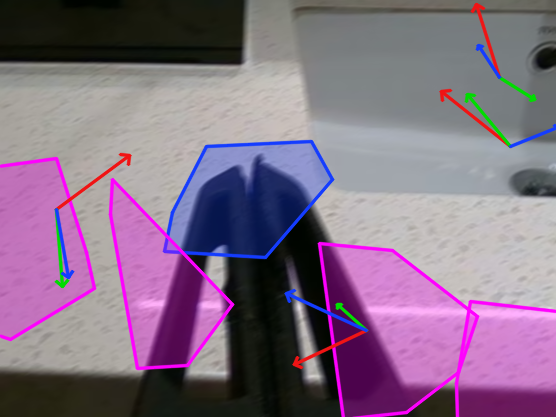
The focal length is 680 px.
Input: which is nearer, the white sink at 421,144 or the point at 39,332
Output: the point at 39,332
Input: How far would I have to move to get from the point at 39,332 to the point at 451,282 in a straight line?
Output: 0.192 m
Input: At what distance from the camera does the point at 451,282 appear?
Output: 0.332 m
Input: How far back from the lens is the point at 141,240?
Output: 0.340 m
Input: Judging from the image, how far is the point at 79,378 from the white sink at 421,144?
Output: 0.500 m
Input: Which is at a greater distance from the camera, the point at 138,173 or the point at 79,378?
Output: the point at 138,173
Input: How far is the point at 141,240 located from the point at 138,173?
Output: 0.059 m
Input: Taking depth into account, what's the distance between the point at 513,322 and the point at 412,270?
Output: 0.050 m
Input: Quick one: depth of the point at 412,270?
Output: 0.337 m
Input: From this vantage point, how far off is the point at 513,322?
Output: 0.314 m
